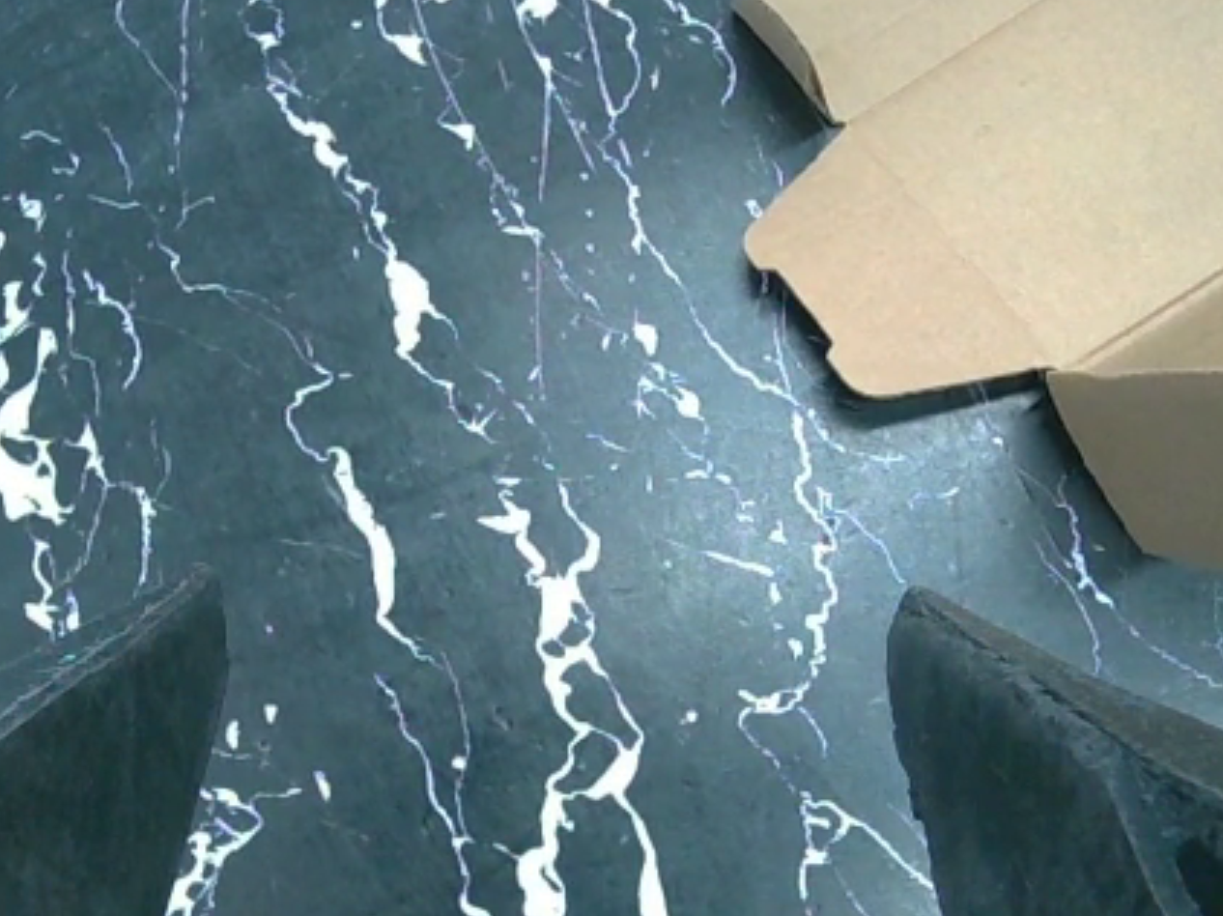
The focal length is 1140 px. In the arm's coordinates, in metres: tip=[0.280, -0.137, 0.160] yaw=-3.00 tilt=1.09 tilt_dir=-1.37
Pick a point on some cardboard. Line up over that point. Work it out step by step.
Cardboard: at (1160, 73)
Where the gripper would land: (626, 670)
Error right in the image ≈ 0.147 m
Error up in the image ≈ 0.158 m
Image right, in the arm's axes = (cos(yaw), sin(yaw)) = (cos(-3.00), sin(-3.00)) = (-0.990, -0.141)
Image up, in the arm's axes = (-sin(yaw), cos(yaw)) = (0.141, -0.990)
Move = error right * image right + error up * image up = 0.147 * (-0.990, -0.141) + 0.158 * (0.141, -0.990) = (-0.123, -0.177) m
Target = tip + move = (0.280, -0.137) + (-0.123, -0.177) = (0.157, -0.314) m
Length of the move = sqrt((-0.123)^2 + (-0.177)^2) = 0.216 m
Lined up before the move (within 0.02 m)? 0.216 >= 0.02, so no
